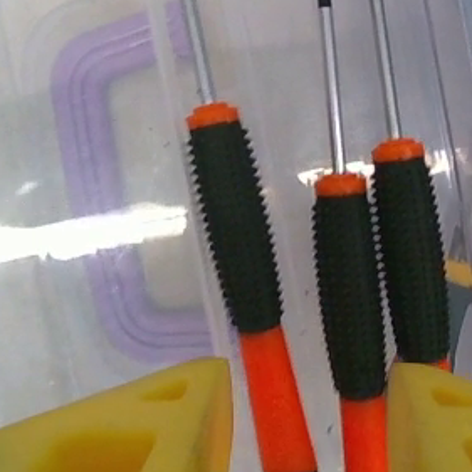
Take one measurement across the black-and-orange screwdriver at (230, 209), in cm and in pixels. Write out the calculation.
True size ≈ 1.3 cm
Edge pixels: (202, 215), (265, 202)
Size in the image = √((265 − 202)² + (215 − 202)²) = 64 px
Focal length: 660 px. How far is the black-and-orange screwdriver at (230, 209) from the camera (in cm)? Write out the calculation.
Distance = focal length × true size ÷ size in the image = 660 × 1.3 ÷ 64 = 13.4 cm
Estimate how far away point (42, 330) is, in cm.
24.4
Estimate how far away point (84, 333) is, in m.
0.245
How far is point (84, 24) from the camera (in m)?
0.243
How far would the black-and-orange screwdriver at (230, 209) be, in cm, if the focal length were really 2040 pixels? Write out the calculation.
Distance = focal length × true size ÷ size in the image = 2040 × 1.3 ÷ 64 = 41.4 cm
